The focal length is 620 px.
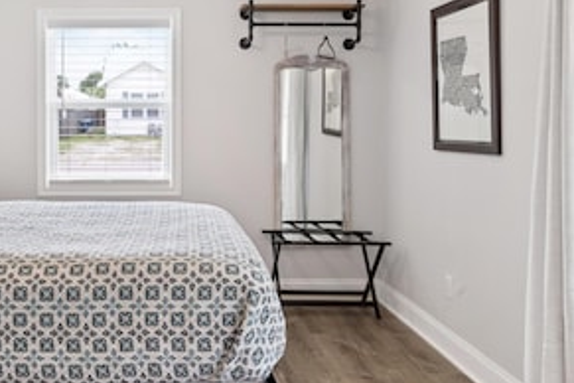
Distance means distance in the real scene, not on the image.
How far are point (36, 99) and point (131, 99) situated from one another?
2.26ft

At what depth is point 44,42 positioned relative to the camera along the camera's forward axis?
4.16 m

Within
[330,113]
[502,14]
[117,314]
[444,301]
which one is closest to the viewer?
[117,314]

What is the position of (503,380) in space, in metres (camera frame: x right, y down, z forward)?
(0.96, 0.85, 3.29)

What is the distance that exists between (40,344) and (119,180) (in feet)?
8.38

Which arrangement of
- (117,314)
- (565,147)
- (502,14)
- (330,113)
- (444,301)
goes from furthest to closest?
(330,113), (444,301), (502,14), (565,147), (117,314)

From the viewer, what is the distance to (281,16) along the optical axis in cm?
445

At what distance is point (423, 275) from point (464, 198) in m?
0.74

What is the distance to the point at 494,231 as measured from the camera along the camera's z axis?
3.37m

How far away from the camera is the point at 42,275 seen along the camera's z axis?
2022 millimetres

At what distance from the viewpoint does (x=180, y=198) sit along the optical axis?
14.8 feet

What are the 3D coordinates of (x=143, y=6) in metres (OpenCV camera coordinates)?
(-1.02, -1.32, 4.26)

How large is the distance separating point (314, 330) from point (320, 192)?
1032mm

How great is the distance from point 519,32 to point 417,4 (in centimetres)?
115

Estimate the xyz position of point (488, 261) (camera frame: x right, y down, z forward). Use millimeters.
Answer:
(953, 325, 3436)

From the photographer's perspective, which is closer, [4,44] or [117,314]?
[117,314]

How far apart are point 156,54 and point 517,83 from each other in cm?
240

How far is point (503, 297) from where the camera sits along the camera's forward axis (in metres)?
3.31

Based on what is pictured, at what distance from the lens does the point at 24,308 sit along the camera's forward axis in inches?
78.0

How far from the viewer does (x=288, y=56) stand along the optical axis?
4.51m

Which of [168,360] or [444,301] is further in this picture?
[444,301]

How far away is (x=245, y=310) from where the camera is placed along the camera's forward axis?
2.12m

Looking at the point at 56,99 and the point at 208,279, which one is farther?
the point at 56,99
